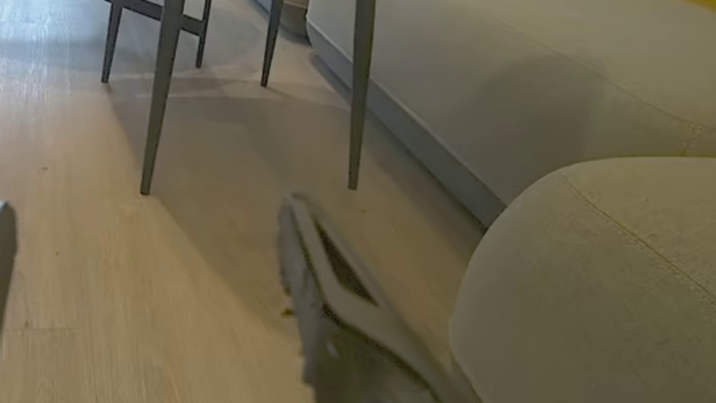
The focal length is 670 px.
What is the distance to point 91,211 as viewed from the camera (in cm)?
100.9

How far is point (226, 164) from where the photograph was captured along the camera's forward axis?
1241mm

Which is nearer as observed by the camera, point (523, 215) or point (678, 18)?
point (523, 215)

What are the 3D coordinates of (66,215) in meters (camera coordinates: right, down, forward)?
(-0.452, 0.028, 0.986)

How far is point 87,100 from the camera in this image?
1.34 meters

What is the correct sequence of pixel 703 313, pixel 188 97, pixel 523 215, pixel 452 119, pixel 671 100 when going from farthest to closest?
pixel 188 97, pixel 452 119, pixel 671 100, pixel 523 215, pixel 703 313

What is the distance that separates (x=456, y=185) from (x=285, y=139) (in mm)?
349

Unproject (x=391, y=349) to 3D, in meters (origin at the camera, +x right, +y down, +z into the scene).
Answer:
(0.003, 0.016, 0.080)

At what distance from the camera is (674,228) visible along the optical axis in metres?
0.61

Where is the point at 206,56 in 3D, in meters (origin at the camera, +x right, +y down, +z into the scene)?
(-0.386, -0.379, 1.694)

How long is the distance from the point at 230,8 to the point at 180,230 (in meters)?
1.25

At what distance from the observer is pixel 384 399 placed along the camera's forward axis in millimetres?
77

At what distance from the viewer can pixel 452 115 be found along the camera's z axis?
1.24 meters

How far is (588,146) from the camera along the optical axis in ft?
3.26

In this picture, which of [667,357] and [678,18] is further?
[678,18]

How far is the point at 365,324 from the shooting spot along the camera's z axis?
0.271 feet

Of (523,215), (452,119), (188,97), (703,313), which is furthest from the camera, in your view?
(188,97)

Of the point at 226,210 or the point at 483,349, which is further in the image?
the point at 226,210

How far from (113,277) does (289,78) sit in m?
0.90

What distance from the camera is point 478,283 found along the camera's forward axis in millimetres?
740

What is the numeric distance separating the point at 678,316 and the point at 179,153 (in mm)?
889

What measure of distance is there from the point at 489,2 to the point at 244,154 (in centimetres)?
51.3

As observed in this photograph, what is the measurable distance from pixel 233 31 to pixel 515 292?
1433 millimetres
